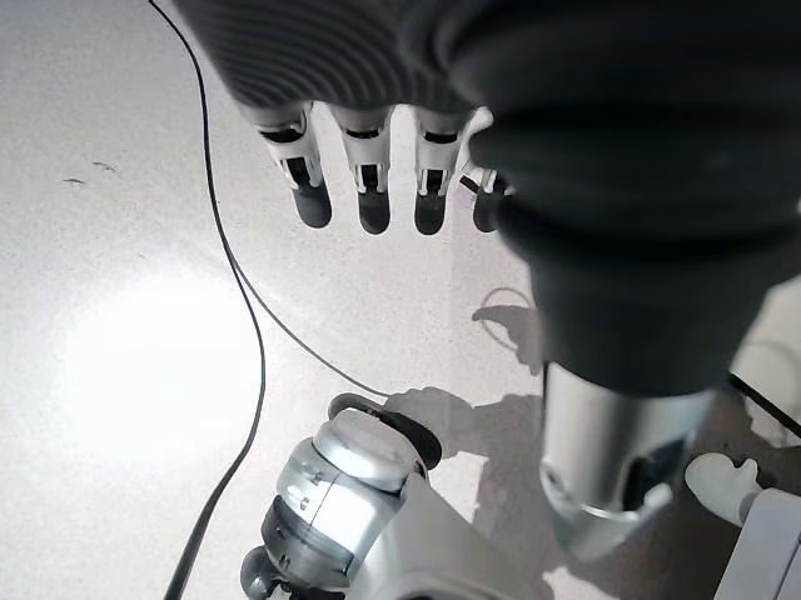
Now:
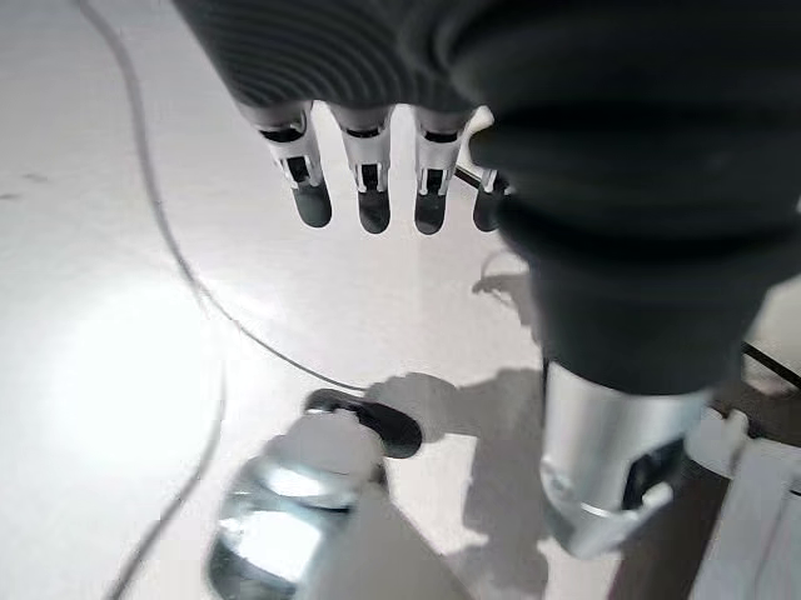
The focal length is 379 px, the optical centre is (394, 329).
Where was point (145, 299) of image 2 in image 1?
[192, 289]
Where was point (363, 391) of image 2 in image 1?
[387, 399]
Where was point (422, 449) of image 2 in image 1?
[440, 464]
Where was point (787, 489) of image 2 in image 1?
[797, 538]
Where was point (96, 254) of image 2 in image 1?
[152, 243]
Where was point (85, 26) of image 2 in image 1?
[167, 35]
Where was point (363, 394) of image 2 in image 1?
[387, 402]
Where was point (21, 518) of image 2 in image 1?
[45, 486]
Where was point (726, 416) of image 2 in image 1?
[737, 466]
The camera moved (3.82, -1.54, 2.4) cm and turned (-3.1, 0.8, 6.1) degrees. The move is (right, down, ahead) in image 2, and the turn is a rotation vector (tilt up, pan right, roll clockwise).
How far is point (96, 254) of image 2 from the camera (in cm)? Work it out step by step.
In image 1: (152, 243)
Lens distortion: small
Corrected for the turn = (152, 243) rotated by (3.1, -0.8, -6.1) degrees = (132, 248)
Parallax in x = 132 - 96 = 36 px
Pixels from centre = 132 - 394 = -262 px
Depth = (focal length * move right - pixels from centre * move ahead) / parallax = (379 * 3.82 - (-262) * 2.4) / 36 = (1447.78 - (-628.8)) / 36 = 2076.58 / 36 = 57.7 cm
